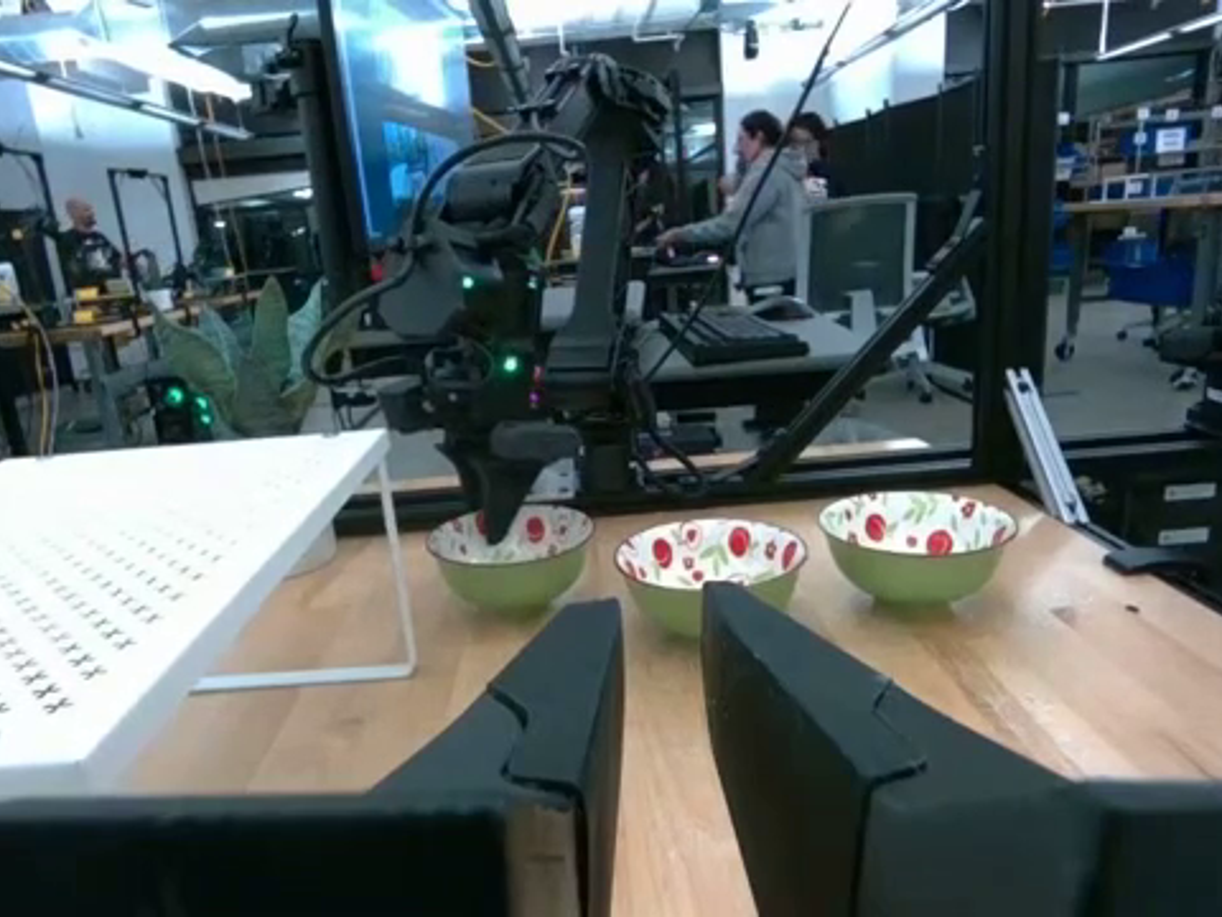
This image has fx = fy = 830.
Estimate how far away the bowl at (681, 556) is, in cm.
54.1
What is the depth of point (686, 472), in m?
0.790
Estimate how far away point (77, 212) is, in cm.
416.1
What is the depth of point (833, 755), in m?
0.063
